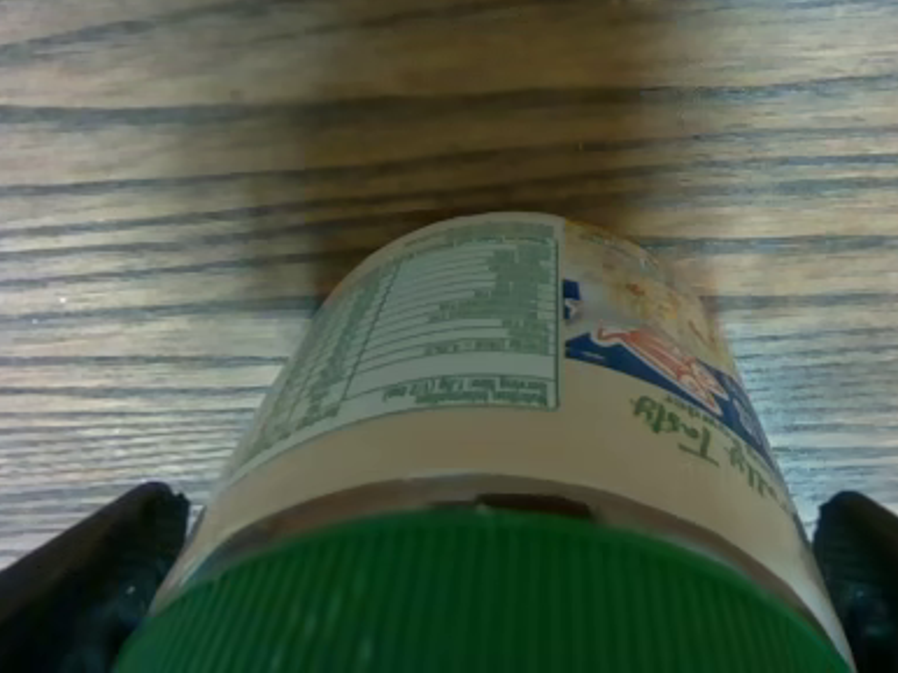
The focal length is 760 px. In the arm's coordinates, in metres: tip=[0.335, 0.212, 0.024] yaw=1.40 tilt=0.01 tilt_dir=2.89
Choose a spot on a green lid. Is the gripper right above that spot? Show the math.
Green lid: at (480, 592)
Going straight down, the gripper lands at: (521, 390)
Gap right in the picture ≈ -0.003 m
Gap up in the picture ≈ 0.027 m, ignoring height (the point only appears below the landing spot because of the viewpoint)
Picture right, in the arm's axes = (cos(yaw), sin(yaw)) = (cos(1.40), sin(1.40)) = (0.170, 0.985)
Picture up, in the arm's axes = (-sin(yaw), cos(yaw)) = (-0.985, 0.170)
Move = gap right · picture right + gap up · picture up = -0.003 · (0.170, 0.985) + 0.027 · (-0.985, 0.170) = (-0.027, 0.002) m
Goal = tip + move = (0.335, 0.212) + (-0.027, 0.002) = (0.308, 0.214) m
Length of the move = √((-0.027)² + 0.002²) = 0.027 m
Lined up (within 0.02 m)? 0.027 ≥ 0.02, so no
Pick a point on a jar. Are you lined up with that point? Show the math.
Jar: at (508, 383)
Going straight down, the gripper lands at: (521, 390)
Gap right in the picture ≈ -0.002 m
Gap up in the picture ≈ 0.030 m
Picture right, in the arm's axes = (cos(yaw), sin(yaw)) = (cos(1.40), sin(1.40)) = (0.170, 0.985)
Picture up, in the arm's axes = (-sin(yaw), cos(yaw)) = (-0.985, 0.170)
Move = gap right · picture right + gap up · picture up = -0.002 · (0.170, 0.985) + 0.030 · (-0.985, 0.170) = (-0.030, 0.003) m
Goal = tip + move = (0.335, 0.212) + (-0.030, 0.003) = (0.305, 0.215) m
Length of the move = √((-0.030)² + 0.003²) = 0.030 m
Lined up (within 0.02 m)? 0.030 ≥ 0.02, so no
